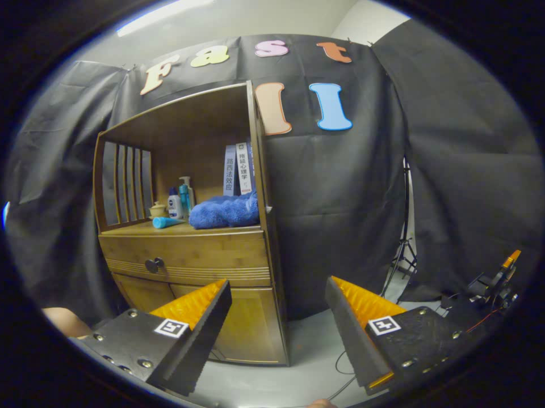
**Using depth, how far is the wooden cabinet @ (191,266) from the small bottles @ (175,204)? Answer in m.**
Around 0.380 m, point to point.

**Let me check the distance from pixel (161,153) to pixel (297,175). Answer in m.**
About 0.649 m, straight-line.

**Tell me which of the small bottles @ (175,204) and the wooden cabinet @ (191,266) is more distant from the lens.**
The small bottles is farther.

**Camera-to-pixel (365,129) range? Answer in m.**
0.707 m from the camera.

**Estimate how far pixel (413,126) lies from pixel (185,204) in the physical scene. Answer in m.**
approx 1.177 m

